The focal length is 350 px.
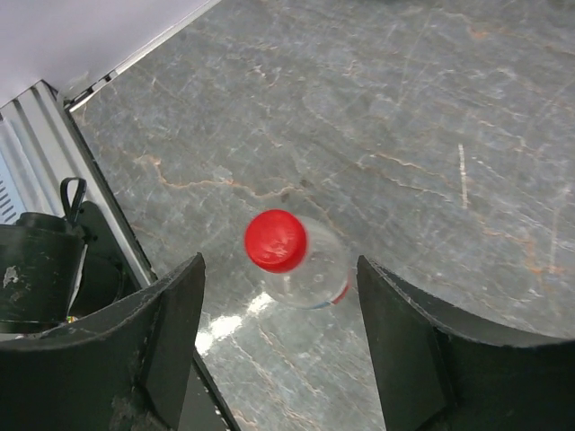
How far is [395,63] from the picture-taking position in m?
0.388

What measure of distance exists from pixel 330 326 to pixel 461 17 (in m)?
0.366

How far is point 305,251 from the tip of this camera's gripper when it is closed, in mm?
32

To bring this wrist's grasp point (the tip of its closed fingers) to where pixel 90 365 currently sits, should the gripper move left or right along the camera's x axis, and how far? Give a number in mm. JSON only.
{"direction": "left", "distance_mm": 33}

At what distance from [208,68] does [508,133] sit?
344mm

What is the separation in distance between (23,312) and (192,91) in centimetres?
29.8

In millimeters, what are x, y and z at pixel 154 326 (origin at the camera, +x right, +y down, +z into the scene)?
(-34, 29, 91)

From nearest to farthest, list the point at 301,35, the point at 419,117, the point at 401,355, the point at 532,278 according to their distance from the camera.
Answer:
the point at 401,355
the point at 532,278
the point at 419,117
the point at 301,35

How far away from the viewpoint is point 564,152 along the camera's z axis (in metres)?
0.329

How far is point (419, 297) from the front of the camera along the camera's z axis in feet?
0.323

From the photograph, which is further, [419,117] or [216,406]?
[419,117]

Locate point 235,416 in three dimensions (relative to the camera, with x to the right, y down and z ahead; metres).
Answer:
(-0.046, 0.182, 0.318)

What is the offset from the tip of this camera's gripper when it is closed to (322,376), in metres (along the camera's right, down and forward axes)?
(0.034, 0.124, 0.165)

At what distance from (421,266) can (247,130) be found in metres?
0.234

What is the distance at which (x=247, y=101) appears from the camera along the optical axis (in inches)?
16.12

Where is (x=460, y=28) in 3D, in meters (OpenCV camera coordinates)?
(0.194, -0.209, 0.386)

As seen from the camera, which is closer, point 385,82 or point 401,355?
point 401,355

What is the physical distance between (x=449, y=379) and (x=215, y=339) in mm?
303

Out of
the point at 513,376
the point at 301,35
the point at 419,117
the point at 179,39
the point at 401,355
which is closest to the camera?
the point at 513,376

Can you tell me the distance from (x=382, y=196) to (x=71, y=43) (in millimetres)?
451

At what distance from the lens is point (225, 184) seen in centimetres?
38.5

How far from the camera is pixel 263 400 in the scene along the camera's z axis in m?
0.317

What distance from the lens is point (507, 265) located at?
1.022ft

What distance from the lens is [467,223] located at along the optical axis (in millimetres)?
328

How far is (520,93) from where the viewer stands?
1.157 ft

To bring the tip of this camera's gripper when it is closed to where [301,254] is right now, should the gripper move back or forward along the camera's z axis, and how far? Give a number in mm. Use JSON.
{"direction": "forward", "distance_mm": 27}

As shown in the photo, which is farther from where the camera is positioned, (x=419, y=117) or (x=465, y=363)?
(x=419, y=117)
